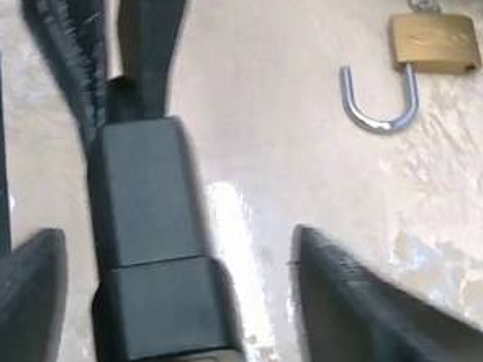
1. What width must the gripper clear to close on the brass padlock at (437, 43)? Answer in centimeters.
6.7 centimetres
